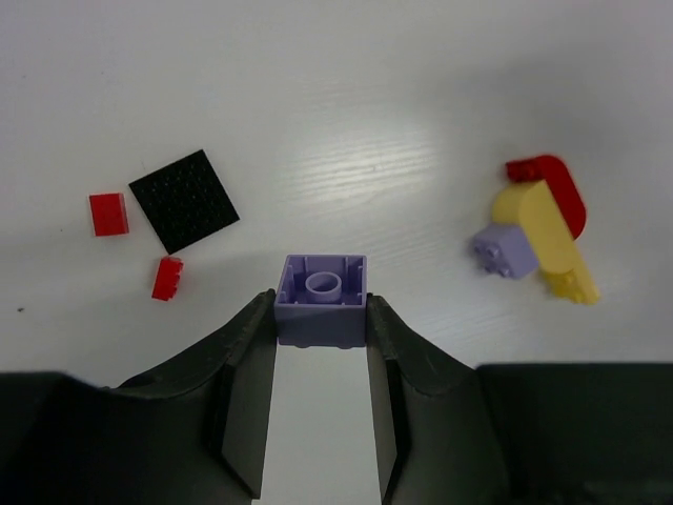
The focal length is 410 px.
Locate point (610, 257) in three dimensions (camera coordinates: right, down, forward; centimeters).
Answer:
(20.8, 0.3, 31.5)

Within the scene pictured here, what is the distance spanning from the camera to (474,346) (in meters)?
0.299

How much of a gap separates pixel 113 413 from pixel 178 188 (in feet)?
0.718

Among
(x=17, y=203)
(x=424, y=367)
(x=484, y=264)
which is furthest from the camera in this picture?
(x=484, y=264)

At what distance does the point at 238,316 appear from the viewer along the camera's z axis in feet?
0.390

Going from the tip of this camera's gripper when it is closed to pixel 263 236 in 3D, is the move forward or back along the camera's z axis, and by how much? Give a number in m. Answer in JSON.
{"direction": "forward", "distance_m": 0.111}

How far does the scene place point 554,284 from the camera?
299 mm

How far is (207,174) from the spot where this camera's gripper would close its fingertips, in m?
0.139

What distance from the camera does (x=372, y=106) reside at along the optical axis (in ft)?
0.871

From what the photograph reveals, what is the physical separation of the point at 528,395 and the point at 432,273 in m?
0.259

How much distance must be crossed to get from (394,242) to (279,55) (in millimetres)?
139

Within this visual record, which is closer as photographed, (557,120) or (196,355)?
(196,355)

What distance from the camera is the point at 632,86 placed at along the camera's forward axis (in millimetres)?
303

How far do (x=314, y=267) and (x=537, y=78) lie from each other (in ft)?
0.764

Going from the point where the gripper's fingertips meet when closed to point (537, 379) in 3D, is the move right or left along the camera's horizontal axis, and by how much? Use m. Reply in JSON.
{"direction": "right", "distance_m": 0.023}

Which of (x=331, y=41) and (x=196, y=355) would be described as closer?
(x=196, y=355)

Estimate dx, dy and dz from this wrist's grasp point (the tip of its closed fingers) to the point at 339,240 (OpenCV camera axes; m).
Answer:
(0.006, -0.027, 0.121)

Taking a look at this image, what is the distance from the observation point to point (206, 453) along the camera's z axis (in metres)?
0.069

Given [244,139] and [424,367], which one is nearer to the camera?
[424,367]

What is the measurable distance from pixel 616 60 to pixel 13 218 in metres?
0.411

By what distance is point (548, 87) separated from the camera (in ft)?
0.948

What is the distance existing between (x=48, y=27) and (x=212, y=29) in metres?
0.087

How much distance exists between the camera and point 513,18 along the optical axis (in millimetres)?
278

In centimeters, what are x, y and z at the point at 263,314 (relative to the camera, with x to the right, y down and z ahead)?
(-2.3, 1.8, 12.0)

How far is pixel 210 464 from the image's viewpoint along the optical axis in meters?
0.071

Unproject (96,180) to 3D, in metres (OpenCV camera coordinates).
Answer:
(-0.142, -0.042, 0.238)

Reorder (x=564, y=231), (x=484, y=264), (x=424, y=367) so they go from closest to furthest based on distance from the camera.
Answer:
(x=424, y=367) → (x=564, y=231) → (x=484, y=264)
